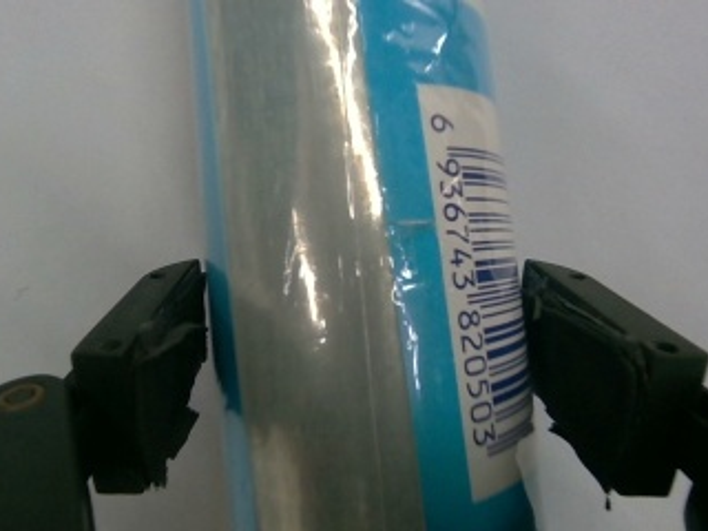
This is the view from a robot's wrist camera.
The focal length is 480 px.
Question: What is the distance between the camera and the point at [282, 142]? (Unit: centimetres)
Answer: ~6.9 centimetres.

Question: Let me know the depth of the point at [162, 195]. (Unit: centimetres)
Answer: ~12.3 centimetres.

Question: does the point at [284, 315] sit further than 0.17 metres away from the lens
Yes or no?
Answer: No.

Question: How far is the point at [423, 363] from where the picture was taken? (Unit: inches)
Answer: ~2.6 inches.

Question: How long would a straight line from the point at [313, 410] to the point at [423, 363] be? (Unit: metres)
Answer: ~0.016 metres.

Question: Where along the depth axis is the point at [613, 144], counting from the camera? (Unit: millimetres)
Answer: ~138 millimetres.

